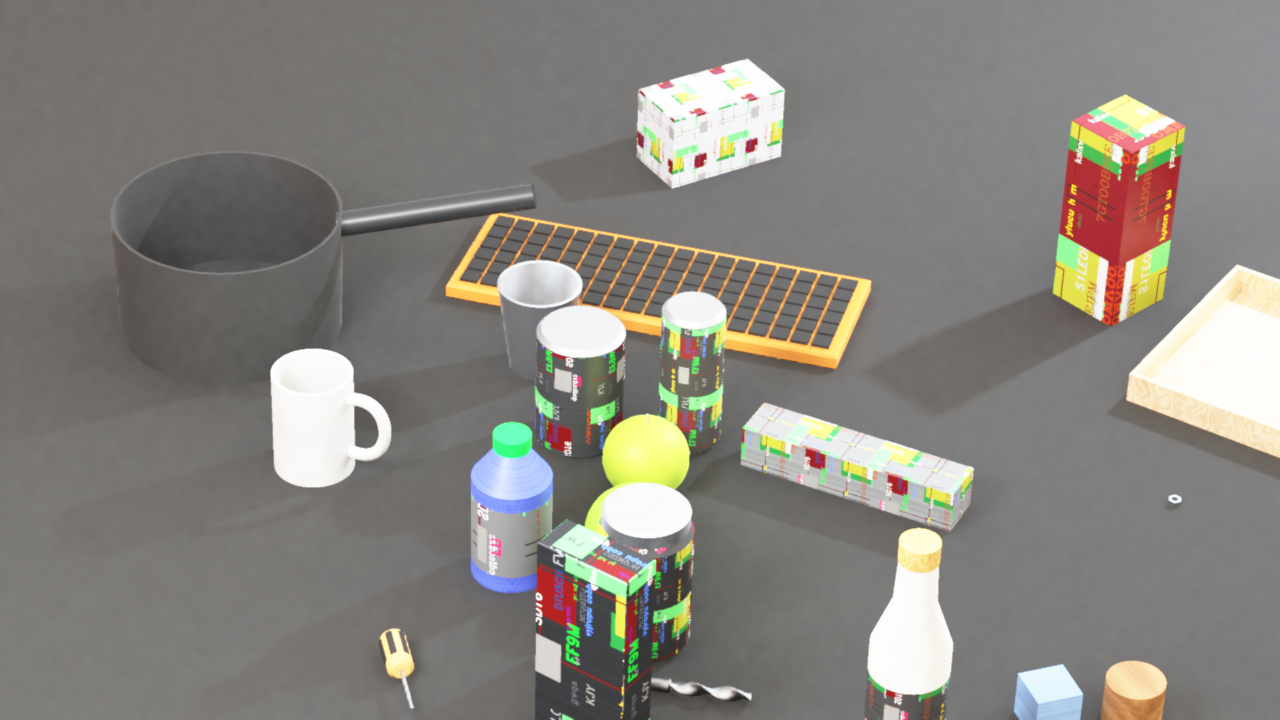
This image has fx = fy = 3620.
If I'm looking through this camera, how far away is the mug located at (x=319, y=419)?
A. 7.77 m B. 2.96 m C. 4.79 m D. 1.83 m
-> B
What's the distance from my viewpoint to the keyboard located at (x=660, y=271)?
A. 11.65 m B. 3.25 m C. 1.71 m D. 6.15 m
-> B
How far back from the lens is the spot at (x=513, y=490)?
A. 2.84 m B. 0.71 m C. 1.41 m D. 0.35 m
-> A
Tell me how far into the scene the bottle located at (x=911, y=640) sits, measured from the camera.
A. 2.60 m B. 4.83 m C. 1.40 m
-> A
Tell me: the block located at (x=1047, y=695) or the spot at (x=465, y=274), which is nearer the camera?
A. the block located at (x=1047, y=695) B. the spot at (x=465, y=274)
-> A
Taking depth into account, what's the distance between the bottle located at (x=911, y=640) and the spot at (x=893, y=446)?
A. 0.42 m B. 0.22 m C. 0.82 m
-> A
